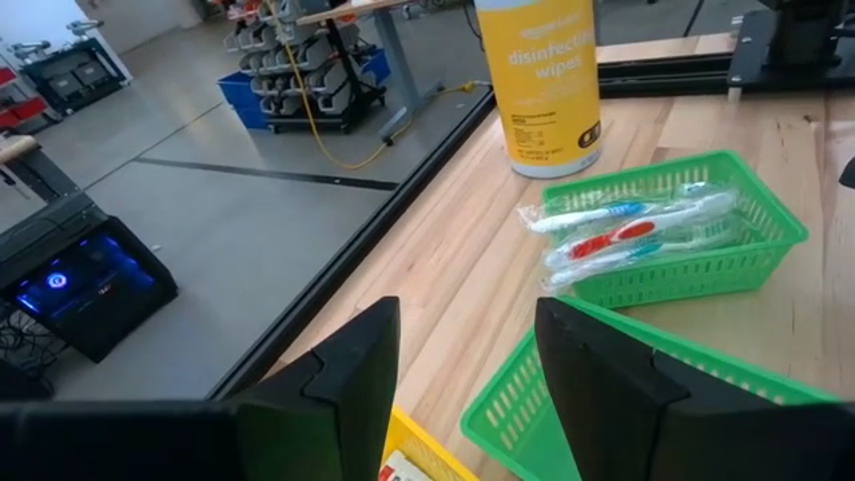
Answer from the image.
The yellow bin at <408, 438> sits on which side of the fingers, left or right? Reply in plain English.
For alignment with the yellow bin at <408, 438>, the direction of travel is left.
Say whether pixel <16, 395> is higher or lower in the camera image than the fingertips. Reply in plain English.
Pixel <16, 395> is lower in the camera image.
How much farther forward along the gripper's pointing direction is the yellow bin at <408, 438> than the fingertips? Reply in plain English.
Along the gripper's pointing direction, the yellow bin at <408, 438> lies ahead of the fingertips by 11.0 cm.
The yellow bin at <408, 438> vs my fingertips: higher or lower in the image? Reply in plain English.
The yellow bin at <408, 438> is lower in the image.
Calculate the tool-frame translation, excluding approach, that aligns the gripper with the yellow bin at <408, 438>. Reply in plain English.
To line the gripper up with the yellow bin at <408, 438> in its own frame, it should move 2.5 cm left and 14.6 cm down.
